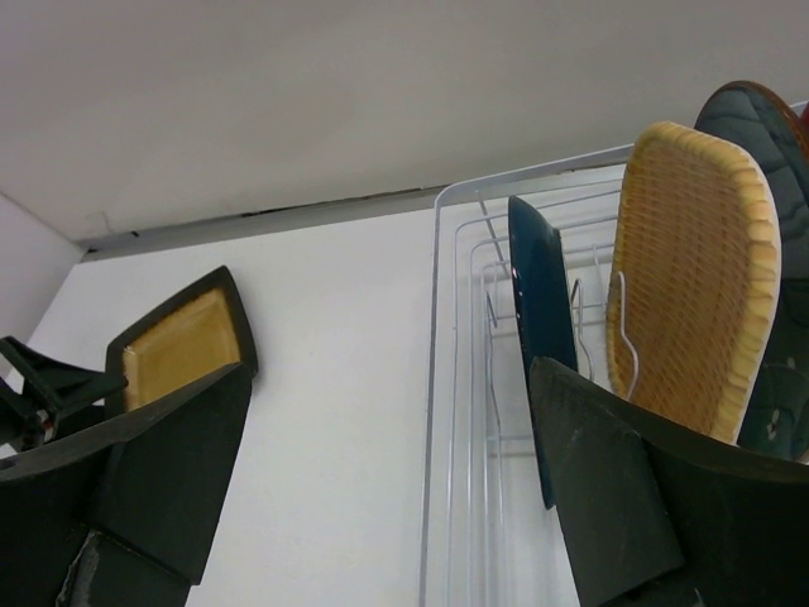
Question: The blue plate at pixel 537,291 within 100 millimetres of the fingers' ends?
Answer: No.

